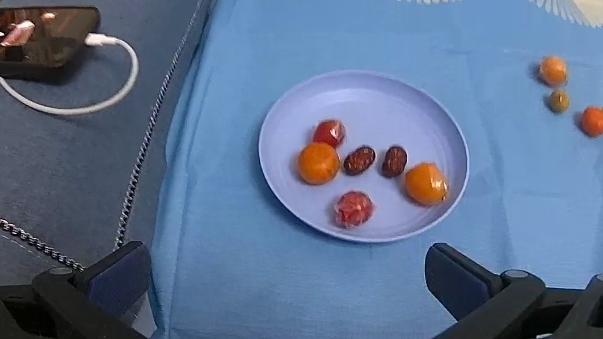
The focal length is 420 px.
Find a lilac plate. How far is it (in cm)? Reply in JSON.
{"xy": [363, 100], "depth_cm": 44.5}
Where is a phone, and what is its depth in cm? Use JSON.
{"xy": [15, 42], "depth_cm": 26.7}
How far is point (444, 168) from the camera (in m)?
0.389
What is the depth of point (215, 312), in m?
0.313
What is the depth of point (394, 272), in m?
0.334
